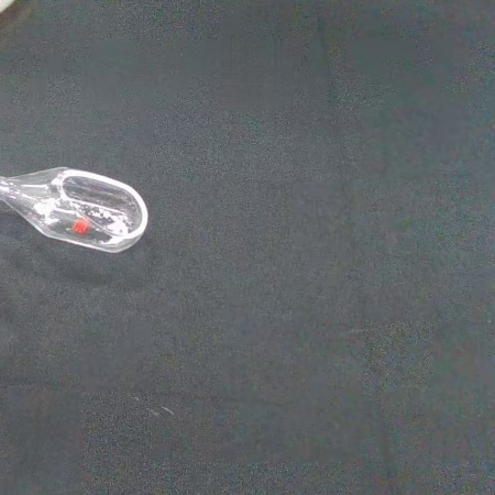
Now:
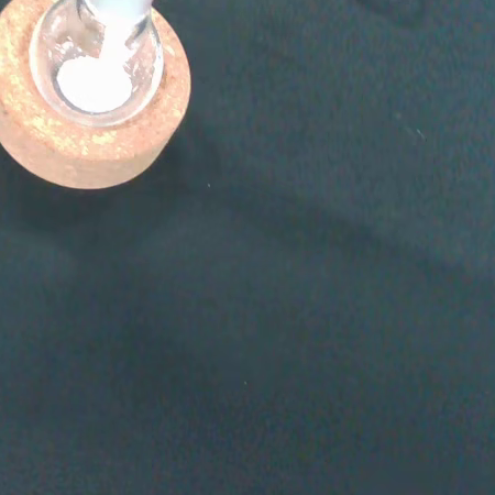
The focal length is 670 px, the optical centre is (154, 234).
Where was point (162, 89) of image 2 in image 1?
out of view
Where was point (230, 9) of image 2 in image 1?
out of view
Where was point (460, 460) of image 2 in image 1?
out of view
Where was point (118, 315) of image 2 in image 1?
out of view
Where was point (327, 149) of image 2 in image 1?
[56, 468]
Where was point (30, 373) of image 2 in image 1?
out of view
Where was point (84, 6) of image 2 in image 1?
out of view
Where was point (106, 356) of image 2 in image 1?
out of view
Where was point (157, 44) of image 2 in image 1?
out of view
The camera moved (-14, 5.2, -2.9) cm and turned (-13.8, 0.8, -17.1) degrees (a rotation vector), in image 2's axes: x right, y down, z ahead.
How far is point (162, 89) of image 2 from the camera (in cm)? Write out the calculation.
Match in image 1: out of view, so can't triangulate
Estimated depth ≈ 26.1 cm
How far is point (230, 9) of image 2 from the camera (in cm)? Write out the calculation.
Match in image 1: out of view, so can't triangulate
Estimated depth ≈ 32.2 cm
